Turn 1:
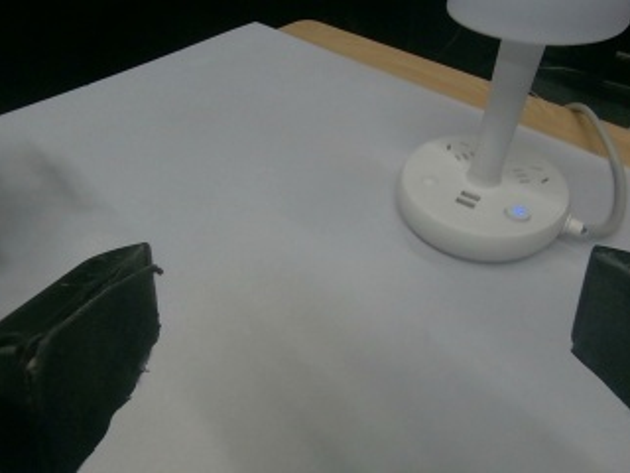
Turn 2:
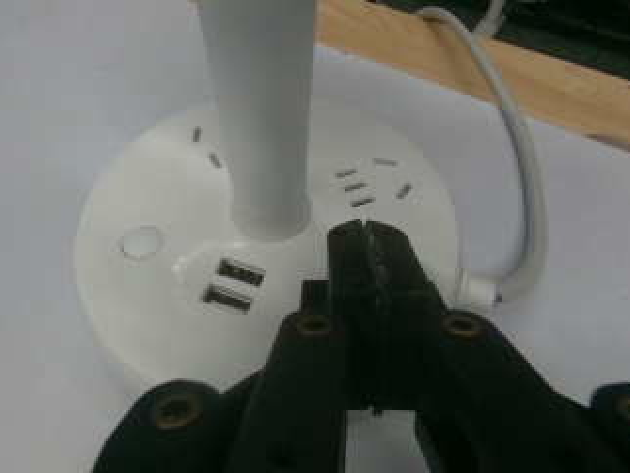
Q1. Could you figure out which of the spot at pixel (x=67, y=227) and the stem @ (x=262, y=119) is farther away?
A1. The spot at pixel (x=67, y=227).

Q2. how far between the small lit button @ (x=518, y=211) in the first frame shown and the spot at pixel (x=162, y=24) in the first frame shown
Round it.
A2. 0.62 m.

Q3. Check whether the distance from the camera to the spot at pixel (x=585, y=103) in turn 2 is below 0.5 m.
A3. Yep.

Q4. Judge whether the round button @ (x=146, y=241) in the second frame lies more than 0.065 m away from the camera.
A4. Yep.

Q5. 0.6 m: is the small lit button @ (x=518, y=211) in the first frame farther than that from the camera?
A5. Nope.

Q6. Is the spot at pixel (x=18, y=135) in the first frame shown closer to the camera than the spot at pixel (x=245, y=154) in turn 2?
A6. Nope.

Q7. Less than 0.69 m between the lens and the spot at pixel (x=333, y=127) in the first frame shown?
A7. Yep.

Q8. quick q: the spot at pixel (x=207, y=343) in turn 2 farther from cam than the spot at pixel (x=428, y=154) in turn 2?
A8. Nope.

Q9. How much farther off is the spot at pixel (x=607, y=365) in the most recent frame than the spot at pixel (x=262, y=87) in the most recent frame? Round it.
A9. 0.05 m.

